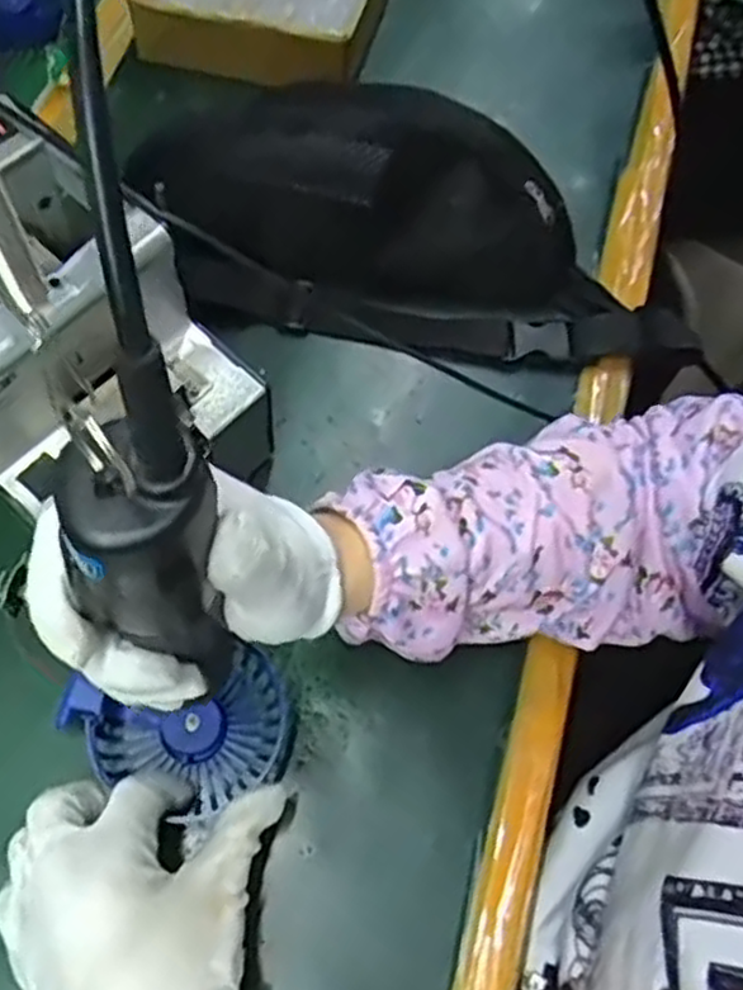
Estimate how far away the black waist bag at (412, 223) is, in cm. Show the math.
Edge pixels: (173, 248), (694, 335)
Physical size ≈ 31.0 cm
Size in pixels = sqrt((694 - 173)^2 + (335 - 248)^2) = 528 px
Focal length ≈ 870 px
Distance = focal length * physical size / size in pixels = 870 * 31.0 / 528 = 51.1 cm
